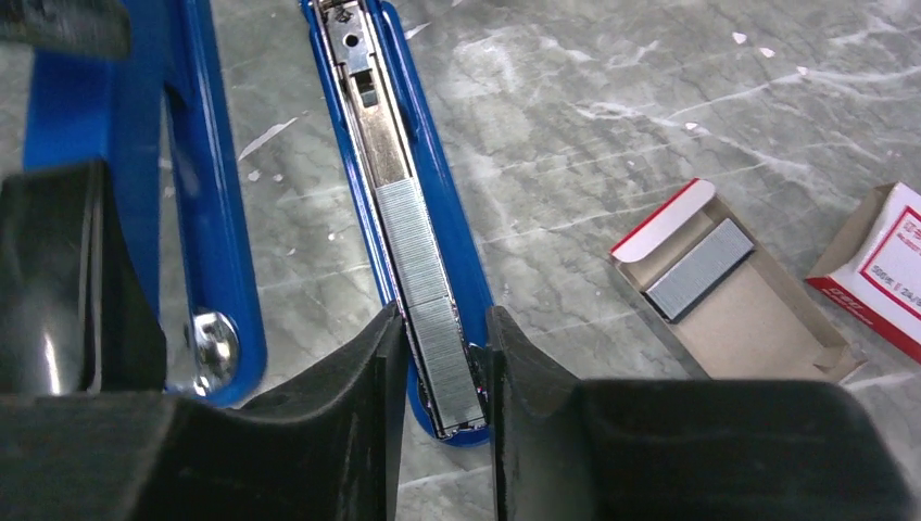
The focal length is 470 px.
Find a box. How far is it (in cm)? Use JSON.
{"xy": [756, 331], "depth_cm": 15.7}
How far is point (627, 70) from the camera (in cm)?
16.3
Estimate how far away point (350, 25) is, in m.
0.139
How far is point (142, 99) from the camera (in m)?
0.133
